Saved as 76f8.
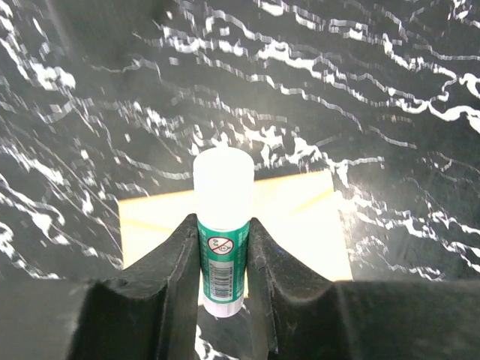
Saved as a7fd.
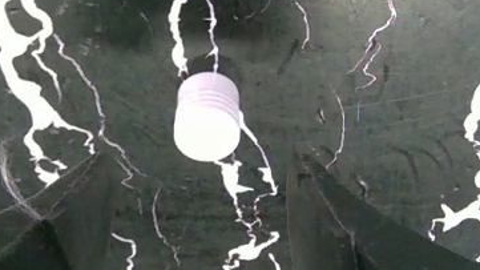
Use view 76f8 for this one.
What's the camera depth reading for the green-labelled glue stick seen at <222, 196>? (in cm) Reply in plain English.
It's about 10.5 cm away.
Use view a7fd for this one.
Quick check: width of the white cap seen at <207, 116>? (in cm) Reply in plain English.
That'd be about 2.1 cm.
